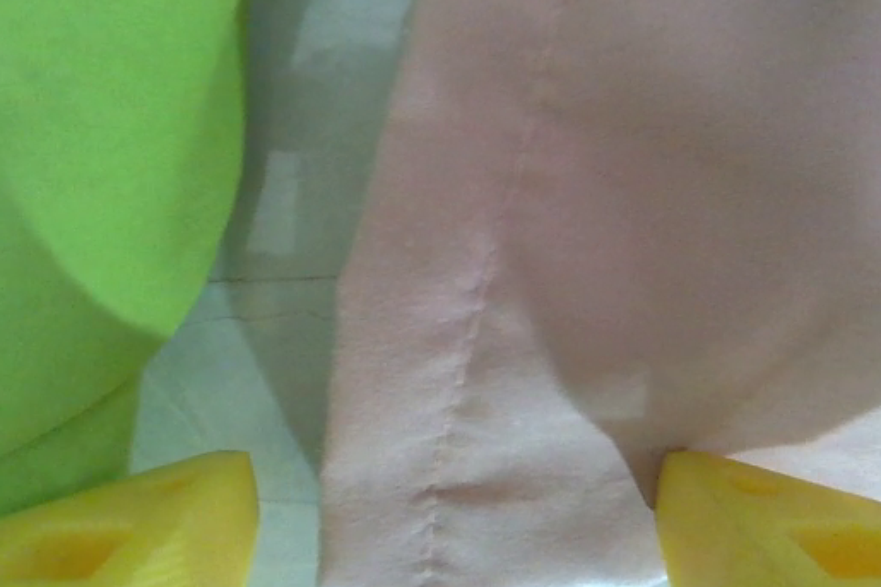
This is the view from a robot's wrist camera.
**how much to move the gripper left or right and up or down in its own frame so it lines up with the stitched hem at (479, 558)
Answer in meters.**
0.004 meters to the right, 0.024 meters down

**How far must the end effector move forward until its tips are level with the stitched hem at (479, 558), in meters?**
Approximately 0.008 meters

